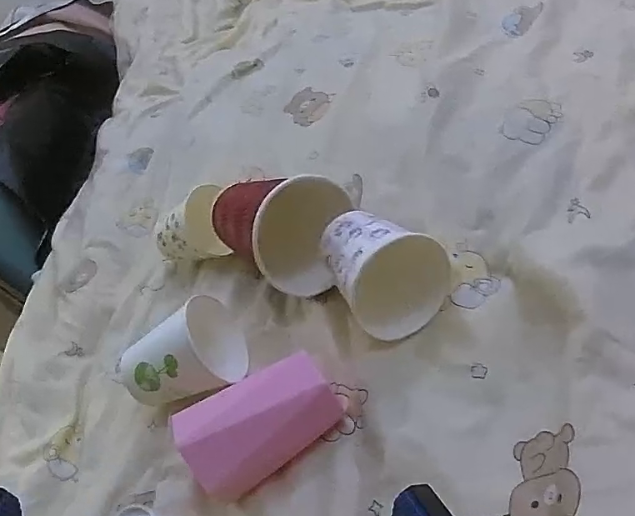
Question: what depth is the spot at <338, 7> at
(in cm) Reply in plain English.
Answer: The range from the camera to the spot at <338, 7> is 71.2 cm.

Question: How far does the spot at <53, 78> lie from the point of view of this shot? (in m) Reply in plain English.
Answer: The distance between the lens and the spot at <53, 78> is 1.060 m.

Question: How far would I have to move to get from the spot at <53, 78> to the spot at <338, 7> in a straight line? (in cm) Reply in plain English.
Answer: A string stretched from the spot at <53, 78> to the spot at <338, 7> would measure 73.6 cm.

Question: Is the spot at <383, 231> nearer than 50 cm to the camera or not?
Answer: yes

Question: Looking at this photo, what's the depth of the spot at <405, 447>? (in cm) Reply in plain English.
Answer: The spot at <405, 447> sits 26.8 cm from the camera.

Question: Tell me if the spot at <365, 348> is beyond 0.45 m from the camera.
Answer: no

